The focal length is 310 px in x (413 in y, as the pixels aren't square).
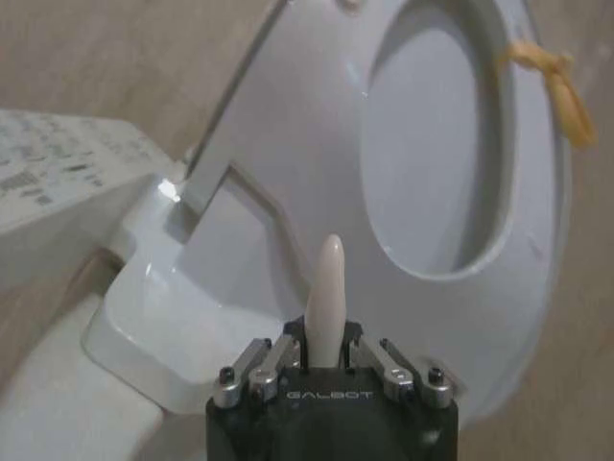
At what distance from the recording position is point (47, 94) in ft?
1.729

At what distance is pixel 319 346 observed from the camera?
0.530ft

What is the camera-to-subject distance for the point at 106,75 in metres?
0.545

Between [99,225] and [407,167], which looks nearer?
[99,225]

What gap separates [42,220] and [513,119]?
463mm

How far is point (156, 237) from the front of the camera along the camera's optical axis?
0.290m

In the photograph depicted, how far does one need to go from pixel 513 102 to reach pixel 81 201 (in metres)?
0.459

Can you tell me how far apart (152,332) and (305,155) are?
17.0 centimetres

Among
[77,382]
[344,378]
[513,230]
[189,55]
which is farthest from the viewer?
[189,55]

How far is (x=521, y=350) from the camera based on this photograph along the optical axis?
1.150ft

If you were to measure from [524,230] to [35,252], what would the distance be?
1.406ft

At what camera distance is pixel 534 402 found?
0.537m

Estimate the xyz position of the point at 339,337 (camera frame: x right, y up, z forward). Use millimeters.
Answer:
(15, -41, 164)

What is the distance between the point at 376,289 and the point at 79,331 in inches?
10.17

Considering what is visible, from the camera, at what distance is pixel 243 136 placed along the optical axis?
0.278 metres

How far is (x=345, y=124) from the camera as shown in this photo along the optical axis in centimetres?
28.5

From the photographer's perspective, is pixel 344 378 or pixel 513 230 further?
pixel 513 230

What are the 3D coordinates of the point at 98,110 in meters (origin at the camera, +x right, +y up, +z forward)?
(-0.371, 0.160, 0.547)

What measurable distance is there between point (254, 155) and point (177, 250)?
0.100 m

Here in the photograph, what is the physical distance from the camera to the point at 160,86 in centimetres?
57.3

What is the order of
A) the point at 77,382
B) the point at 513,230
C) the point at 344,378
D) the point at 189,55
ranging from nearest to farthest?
the point at 344,378 < the point at 77,382 < the point at 513,230 < the point at 189,55

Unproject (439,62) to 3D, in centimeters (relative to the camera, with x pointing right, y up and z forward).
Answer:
(17.1, 16.8, 41.1)

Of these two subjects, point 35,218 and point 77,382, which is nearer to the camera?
point 35,218
